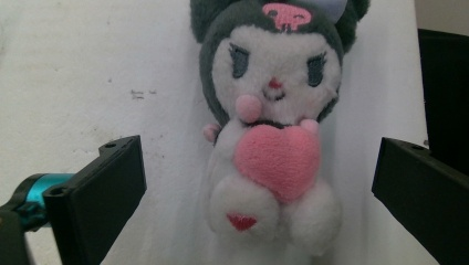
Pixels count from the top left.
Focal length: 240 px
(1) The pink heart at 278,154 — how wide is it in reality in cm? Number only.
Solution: 2.6
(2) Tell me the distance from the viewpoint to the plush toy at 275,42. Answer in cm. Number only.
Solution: 8.4
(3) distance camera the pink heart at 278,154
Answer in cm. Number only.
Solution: 7.6
